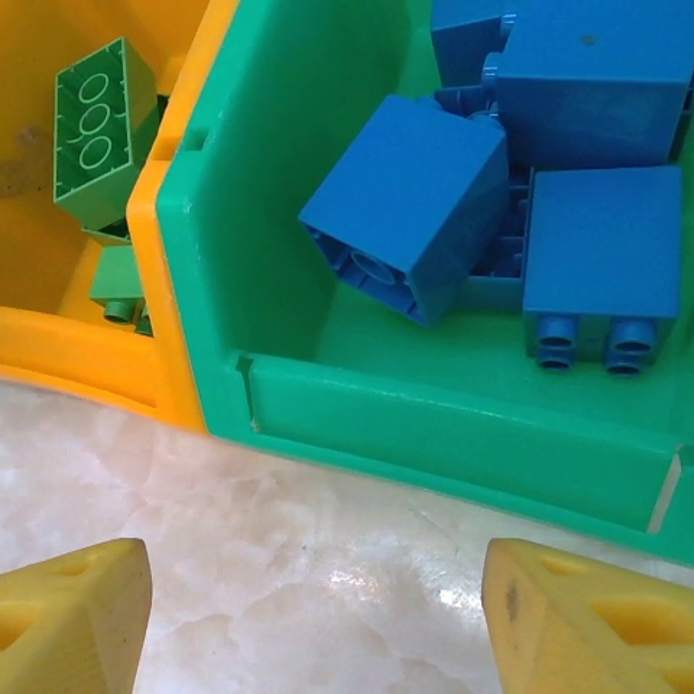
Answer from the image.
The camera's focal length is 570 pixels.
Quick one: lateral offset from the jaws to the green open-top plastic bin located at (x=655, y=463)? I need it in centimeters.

6.1 centimeters to the right.

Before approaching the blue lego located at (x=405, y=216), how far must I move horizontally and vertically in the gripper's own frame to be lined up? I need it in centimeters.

1.9 centimeters to the right, 4.6 centimeters up.

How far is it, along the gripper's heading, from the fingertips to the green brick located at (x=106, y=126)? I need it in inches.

Approx. 5.4 inches.

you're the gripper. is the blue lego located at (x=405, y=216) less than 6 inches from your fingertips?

Yes.

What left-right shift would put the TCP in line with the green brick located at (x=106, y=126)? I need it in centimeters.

7.1 centimeters to the left.

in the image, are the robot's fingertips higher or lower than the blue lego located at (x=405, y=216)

Lower.

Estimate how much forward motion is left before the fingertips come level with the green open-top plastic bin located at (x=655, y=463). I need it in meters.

Approx. 0.014 meters.

